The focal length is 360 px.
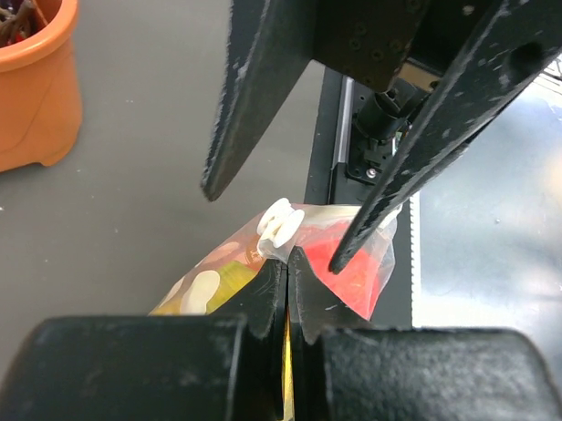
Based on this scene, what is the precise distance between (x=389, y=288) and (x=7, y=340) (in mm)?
385

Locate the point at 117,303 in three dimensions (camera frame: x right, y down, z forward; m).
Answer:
(-0.156, 0.089, 0.339)

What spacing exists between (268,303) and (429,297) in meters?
0.41

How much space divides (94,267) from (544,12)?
37.4cm

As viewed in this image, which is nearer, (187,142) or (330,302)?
(330,302)

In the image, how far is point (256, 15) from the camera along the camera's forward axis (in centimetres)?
10.2

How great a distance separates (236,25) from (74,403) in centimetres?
10.4

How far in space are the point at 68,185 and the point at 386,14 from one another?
0.36 m

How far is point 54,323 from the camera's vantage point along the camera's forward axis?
0.04 metres

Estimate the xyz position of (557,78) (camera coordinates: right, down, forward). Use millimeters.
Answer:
(635, -302, 800)

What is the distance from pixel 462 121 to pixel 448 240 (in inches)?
17.50

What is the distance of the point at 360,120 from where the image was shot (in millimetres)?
504

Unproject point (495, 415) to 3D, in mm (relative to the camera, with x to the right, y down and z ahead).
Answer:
(18, 17, 30)

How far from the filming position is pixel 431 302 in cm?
44.2

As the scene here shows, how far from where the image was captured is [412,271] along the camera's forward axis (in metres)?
0.45

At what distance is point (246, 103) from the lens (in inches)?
4.50

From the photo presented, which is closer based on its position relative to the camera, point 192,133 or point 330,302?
point 330,302

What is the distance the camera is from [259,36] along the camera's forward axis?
104 mm

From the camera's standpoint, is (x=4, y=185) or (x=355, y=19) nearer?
(x=355, y=19)

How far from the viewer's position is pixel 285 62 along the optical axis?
128 millimetres

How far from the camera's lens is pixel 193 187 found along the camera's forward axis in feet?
1.36

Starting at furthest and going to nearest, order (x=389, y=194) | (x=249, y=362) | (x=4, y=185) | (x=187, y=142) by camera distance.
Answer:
(x=187, y=142) > (x=4, y=185) > (x=389, y=194) > (x=249, y=362)

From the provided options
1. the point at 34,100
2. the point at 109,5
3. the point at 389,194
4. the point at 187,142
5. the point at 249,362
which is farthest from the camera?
the point at 109,5
